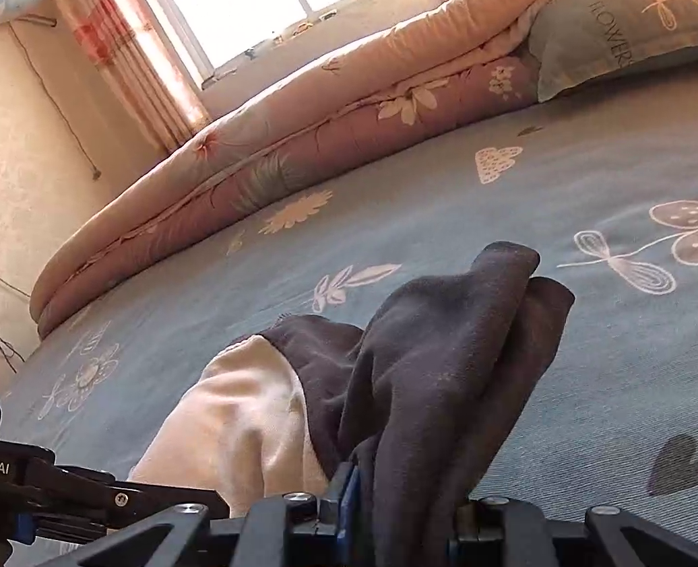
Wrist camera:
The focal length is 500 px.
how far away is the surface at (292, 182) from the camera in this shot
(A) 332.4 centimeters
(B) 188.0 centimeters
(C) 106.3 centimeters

C

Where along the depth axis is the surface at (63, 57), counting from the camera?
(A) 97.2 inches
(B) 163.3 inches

A

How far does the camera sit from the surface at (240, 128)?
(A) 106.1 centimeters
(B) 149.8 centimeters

A

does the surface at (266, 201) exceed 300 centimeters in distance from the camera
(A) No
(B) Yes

A

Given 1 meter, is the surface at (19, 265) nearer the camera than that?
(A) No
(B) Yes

A

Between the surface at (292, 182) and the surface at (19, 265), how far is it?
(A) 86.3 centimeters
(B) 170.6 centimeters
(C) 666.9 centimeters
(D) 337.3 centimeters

B

